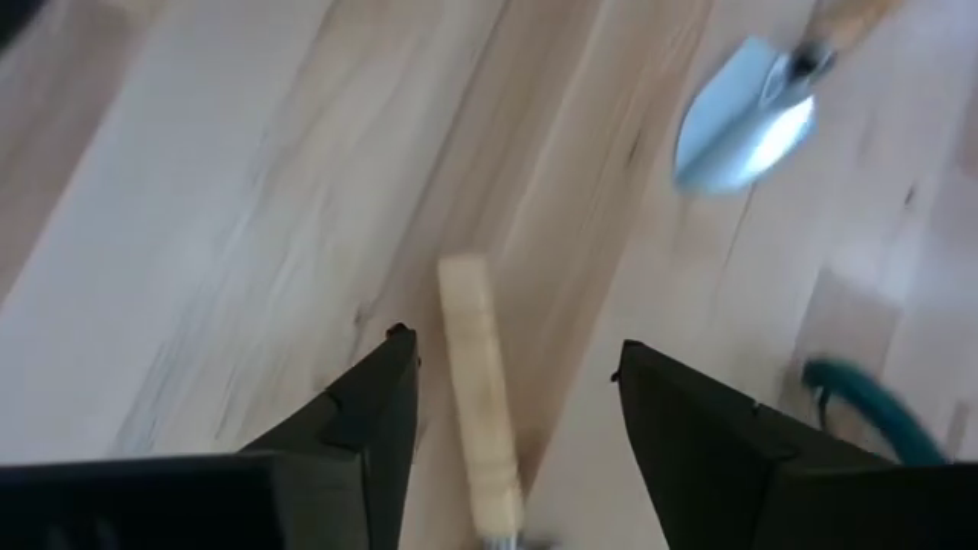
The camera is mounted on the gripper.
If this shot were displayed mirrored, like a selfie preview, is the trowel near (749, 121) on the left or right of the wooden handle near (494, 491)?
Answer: left
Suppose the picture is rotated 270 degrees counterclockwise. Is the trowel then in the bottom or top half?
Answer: bottom
